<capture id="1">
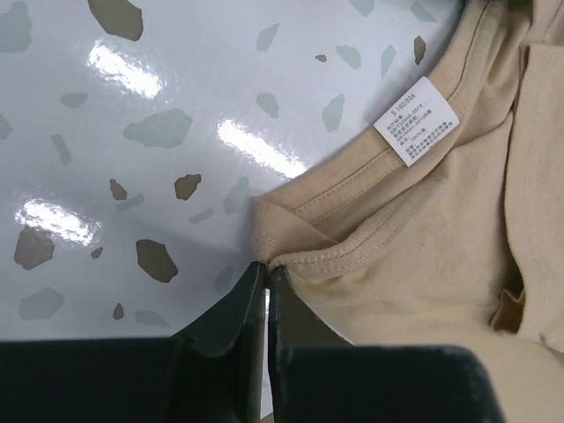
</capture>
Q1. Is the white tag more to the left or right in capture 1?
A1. right

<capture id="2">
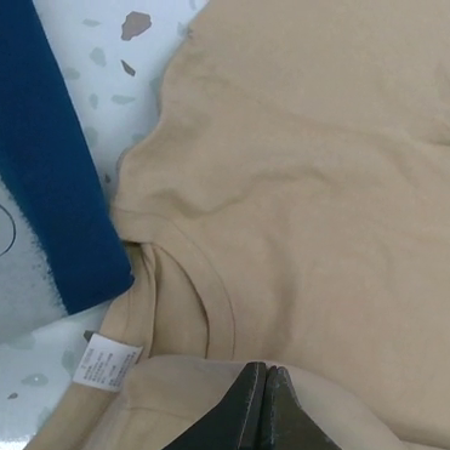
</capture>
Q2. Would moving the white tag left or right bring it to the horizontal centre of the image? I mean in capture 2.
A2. right

